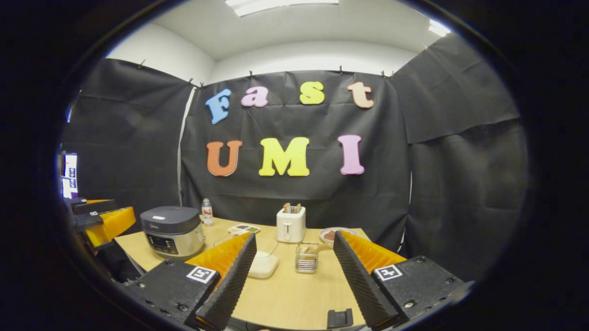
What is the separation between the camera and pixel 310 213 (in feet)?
3.219

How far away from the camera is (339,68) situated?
4.003 ft

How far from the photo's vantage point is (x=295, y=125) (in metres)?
1.126

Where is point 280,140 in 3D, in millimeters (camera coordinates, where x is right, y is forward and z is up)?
(-99, 1114, 207)

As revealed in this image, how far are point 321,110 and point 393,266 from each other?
47.35 inches

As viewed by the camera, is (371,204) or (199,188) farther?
(199,188)

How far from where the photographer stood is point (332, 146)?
104.6 cm

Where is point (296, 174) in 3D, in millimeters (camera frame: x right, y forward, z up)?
(13, 1049, -69)

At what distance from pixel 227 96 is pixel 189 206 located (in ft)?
3.744

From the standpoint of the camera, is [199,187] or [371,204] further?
[199,187]

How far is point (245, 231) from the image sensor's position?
76.0 cm

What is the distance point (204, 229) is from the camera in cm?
71.1

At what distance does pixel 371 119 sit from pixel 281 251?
3.633ft

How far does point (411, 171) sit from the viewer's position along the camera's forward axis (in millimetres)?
899

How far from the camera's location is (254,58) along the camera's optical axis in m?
1.513

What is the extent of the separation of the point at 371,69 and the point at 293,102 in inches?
39.19

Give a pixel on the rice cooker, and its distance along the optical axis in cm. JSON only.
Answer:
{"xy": [172, 231], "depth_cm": 35.3}

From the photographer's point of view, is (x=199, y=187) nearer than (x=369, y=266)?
No
